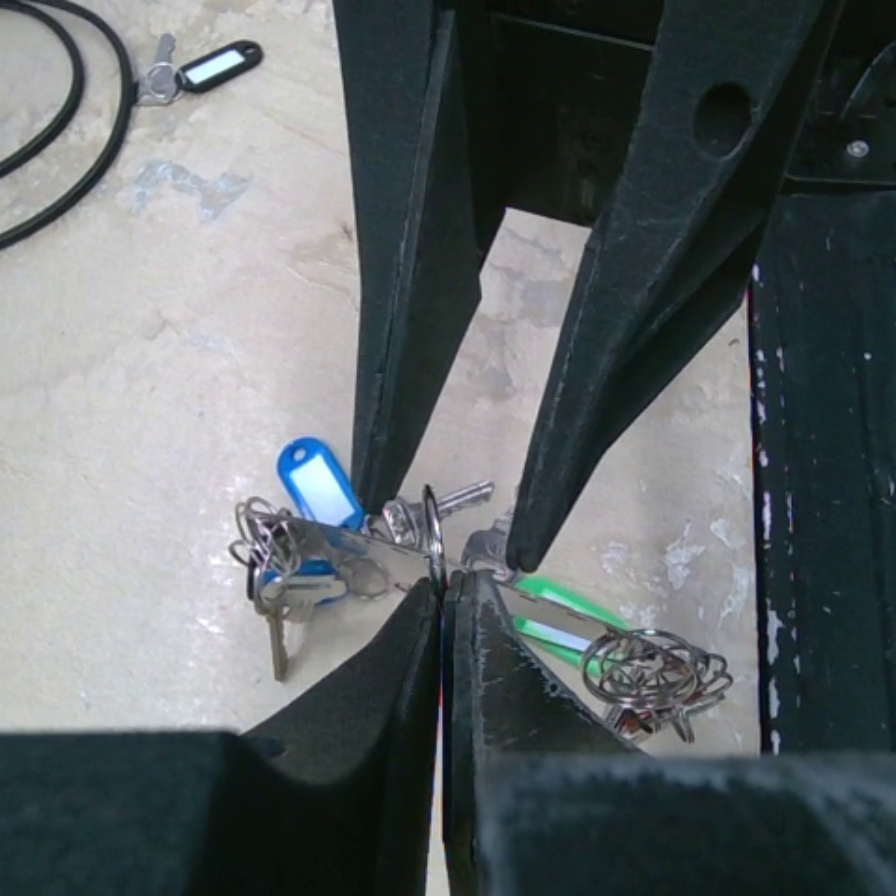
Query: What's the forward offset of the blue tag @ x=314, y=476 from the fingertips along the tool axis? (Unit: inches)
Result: Still 4.6in.
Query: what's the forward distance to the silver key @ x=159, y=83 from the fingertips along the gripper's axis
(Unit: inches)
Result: Estimated 13.3in.
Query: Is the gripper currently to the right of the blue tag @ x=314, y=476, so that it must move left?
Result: Yes
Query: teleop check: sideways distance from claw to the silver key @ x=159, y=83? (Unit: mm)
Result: My estimate is 167mm to the left.
